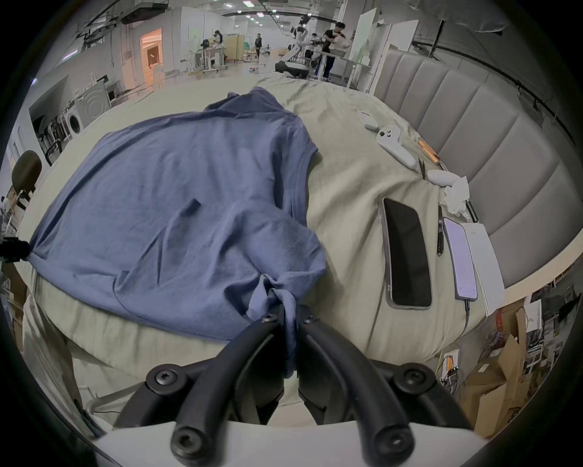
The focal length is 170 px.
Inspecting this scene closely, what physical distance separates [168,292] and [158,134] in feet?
1.217

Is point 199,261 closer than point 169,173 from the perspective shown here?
Yes

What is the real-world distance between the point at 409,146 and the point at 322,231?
0.447m

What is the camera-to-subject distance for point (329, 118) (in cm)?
38.7

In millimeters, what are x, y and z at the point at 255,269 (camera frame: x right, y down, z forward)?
(-33, 33, 152)

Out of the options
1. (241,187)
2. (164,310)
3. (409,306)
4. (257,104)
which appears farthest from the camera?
(257,104)

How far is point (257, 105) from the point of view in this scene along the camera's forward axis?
12.97 inches

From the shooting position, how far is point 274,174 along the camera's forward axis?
23.0 cm

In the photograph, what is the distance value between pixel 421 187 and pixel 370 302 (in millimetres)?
293

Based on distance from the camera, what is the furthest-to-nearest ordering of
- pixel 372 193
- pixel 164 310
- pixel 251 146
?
1. pixel 251 146
2. pixel 372 193
3. pixel 164 310

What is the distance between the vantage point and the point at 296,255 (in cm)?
15.3

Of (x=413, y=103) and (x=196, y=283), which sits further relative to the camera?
(x=413, y=103)

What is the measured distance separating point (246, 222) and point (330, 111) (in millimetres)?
461

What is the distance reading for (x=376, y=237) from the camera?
20.8 centimetres

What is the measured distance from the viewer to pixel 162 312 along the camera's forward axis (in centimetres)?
12.3

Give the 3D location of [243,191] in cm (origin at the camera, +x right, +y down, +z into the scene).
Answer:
(-6.3, -5.6, 21.5)

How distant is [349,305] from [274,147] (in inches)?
9.85

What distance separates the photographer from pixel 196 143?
26.4 centimetres

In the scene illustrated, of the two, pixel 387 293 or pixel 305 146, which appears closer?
pixel 387 293

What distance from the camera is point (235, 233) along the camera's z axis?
16.4 centimetres

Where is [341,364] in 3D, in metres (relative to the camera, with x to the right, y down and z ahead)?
(0.019, 0.050, 0.052)

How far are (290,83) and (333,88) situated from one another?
8.81 inches

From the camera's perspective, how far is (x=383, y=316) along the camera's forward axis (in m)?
0.159
